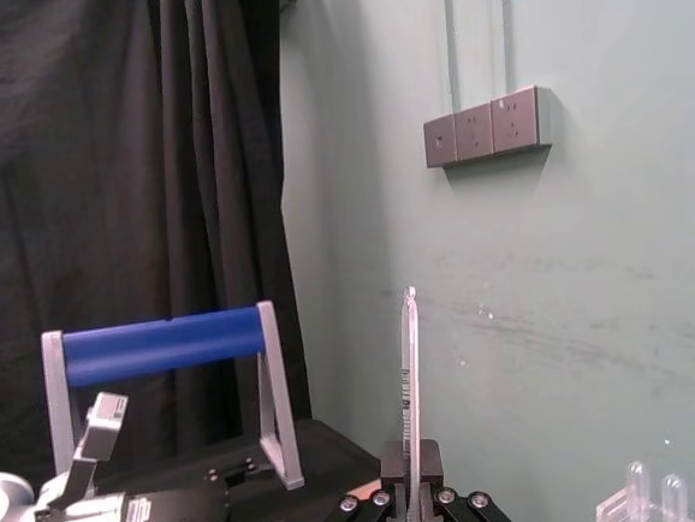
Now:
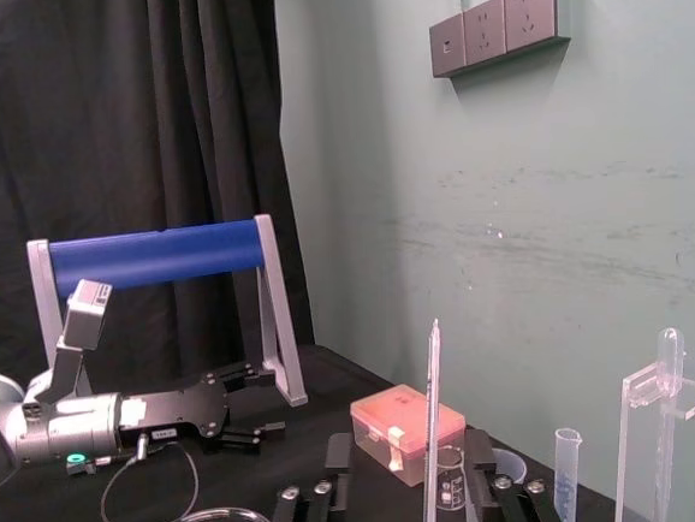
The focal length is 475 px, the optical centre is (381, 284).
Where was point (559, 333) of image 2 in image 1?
[549, 414]
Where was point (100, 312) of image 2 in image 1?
[116, 426]
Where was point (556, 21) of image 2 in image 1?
[538, 131]
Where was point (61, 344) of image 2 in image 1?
[78, 456]
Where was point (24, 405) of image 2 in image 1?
[36, 512]
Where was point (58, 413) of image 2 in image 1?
[66, 516]
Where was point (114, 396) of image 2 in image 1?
[121, 497]
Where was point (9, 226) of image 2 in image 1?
[16, 295]
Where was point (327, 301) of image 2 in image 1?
[323, 365]
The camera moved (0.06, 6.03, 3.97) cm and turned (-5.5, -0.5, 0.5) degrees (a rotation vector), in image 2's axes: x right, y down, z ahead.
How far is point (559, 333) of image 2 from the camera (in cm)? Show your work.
In image 1: (549, 414)
Lens distortion: small
With the camera's turn undone = (549, 414) rotated by (5.5, 0.5, -0.5) degrees = (551, 365)
Shift in y = 365 - 333 = 32 px
Pixels from centre = 365 - 284 = 81 px
Depth = (focal length * move down - pixels from centre * move ahead) / shift = (475 * 6.03 - 81 * 3.97) / 32 = (2864.25 - 321.57) / 32 = 2542.68 / 32 = 79.5 cm
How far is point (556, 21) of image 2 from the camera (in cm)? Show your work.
In image 1: (538, 131)
Lens distortion: small
With the camera's turn undone = (538, 131) rotated by (5.5, 0.5, -0.5) degrees = (547, 77)
Shift in y = 77 - 21 = 56 px
Pixels from centre = 77 - 284 = -207 px
Depth = (focal length * move down - pixels from centre * move ahead) / shift = (475 * 6.03 - (-207) * 3.97) / 56 = (2864.25 - (-821.79)) / 56 = 3686.04 / 56 = 65.8 cm
